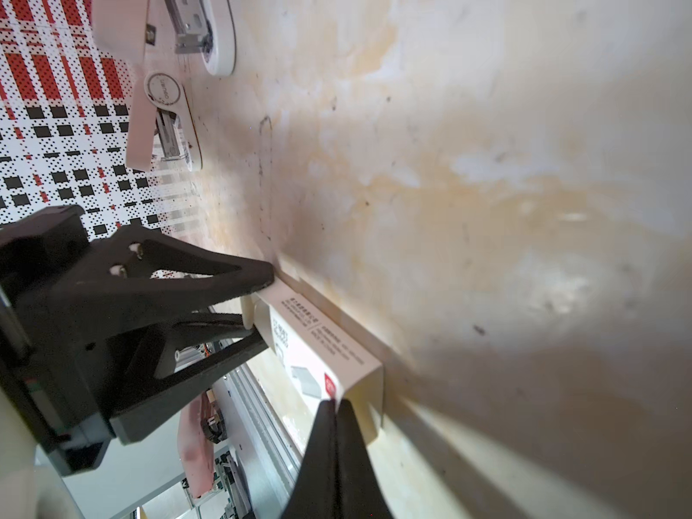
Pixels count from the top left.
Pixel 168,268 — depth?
0.146 m, roughly.
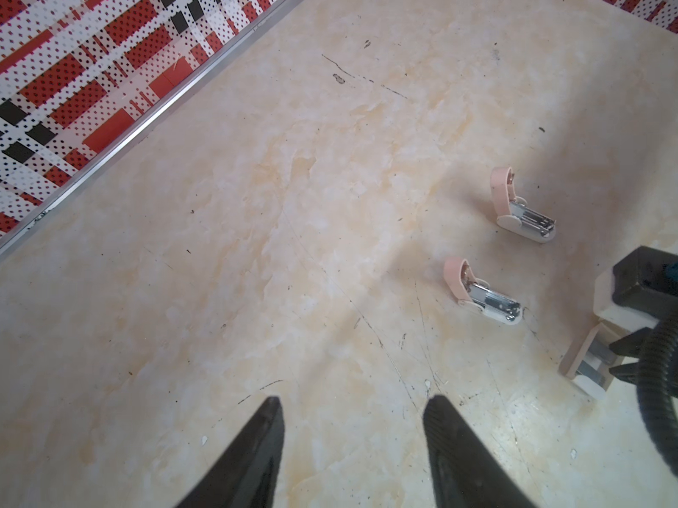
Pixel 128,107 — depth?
0.431 m, roughly.
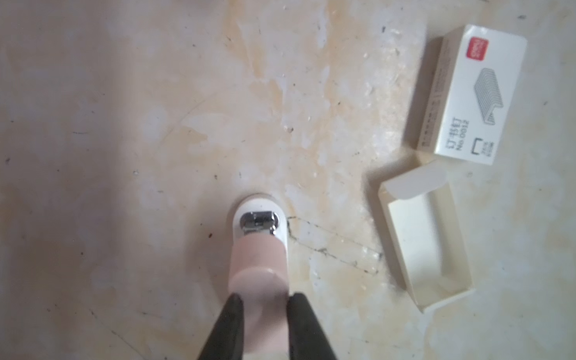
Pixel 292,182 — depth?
0.140 m, roughly.
